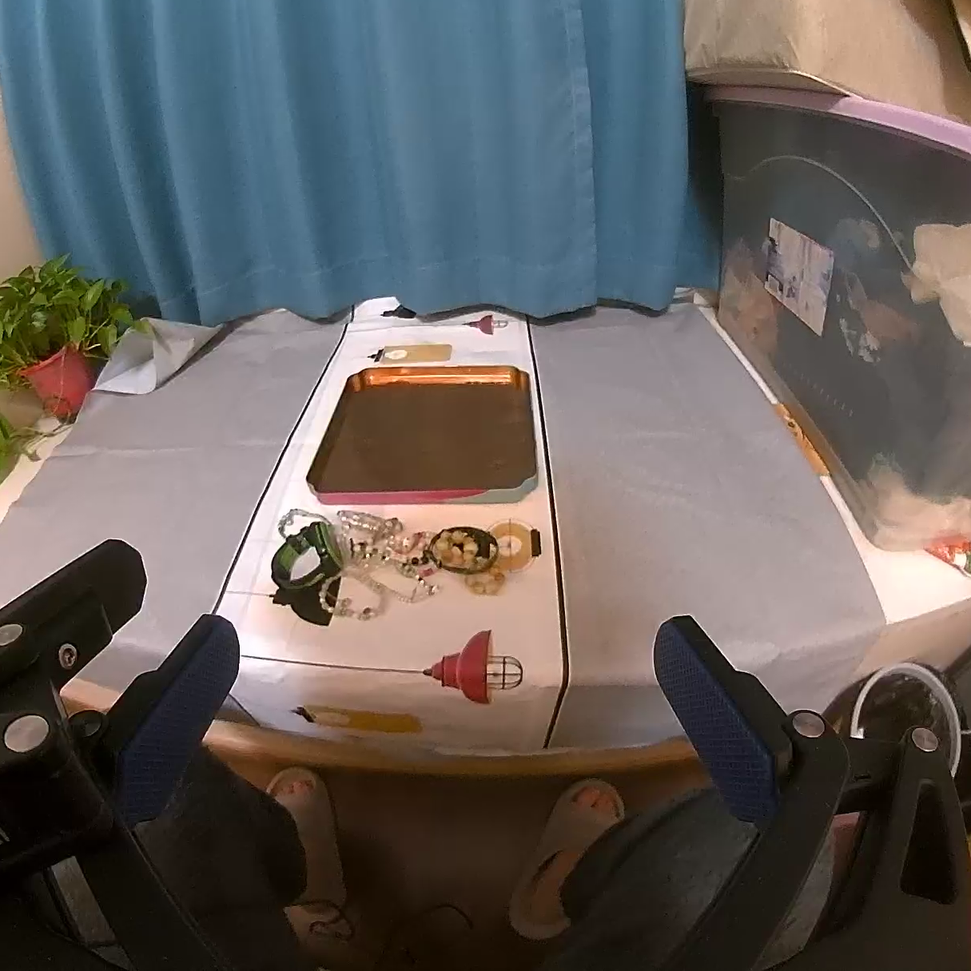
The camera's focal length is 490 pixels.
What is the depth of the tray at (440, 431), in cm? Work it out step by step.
Actual size ≈ 25.8 cm
Edges: (324, 436), (534, 433)
Apparent size = sqrt((534 - 324)^2 + (436 - 433)^2) = 210 px
Distance from the camera = focal length * actual size / apparent size = 490 * 25.8 / 210 = 60.2 cm
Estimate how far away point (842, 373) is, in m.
0.415
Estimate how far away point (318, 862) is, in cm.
54.8
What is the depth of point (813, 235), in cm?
40.6
